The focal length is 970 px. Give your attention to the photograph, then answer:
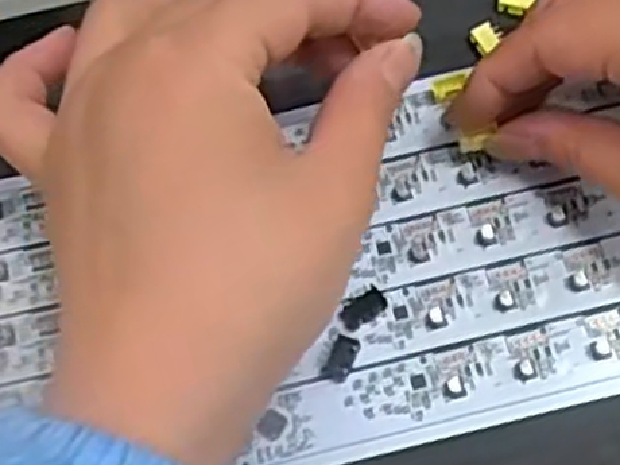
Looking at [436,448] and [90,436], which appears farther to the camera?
[436,448]

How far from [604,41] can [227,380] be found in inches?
5.27

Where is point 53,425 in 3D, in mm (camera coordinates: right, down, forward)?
(-55, 42, 216)

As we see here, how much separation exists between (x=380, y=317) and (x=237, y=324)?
0.304 feet

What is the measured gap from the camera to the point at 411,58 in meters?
0.282

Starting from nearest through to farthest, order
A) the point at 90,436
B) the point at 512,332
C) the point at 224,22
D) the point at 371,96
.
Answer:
the point at 90,436 < the point at 224,22 < the point at 371,96 < the point at 512,332

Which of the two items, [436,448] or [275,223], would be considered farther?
[436,448]

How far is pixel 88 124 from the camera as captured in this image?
0.246 metres

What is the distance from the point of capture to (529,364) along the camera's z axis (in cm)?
29.3

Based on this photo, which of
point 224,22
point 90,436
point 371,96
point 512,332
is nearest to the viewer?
point 90,436

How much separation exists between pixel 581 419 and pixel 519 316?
37 mm

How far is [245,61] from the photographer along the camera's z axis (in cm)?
24.2

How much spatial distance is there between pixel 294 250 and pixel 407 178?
0.095 meters

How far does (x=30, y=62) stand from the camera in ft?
0.972

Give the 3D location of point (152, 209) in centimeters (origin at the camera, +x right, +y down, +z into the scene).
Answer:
(-3.6, -0.5, 22.8)

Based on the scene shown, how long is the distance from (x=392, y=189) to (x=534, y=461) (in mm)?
97

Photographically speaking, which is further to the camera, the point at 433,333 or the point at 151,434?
the point at 433,333

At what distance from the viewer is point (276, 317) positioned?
226 millimetres

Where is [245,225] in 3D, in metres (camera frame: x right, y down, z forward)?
(-0.015, -0.002, 0.229)

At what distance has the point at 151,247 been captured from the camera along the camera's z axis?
0.743 ft

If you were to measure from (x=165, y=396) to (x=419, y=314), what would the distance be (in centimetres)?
11.0

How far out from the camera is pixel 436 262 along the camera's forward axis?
12.11 inches

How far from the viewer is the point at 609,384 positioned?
288 millimetres
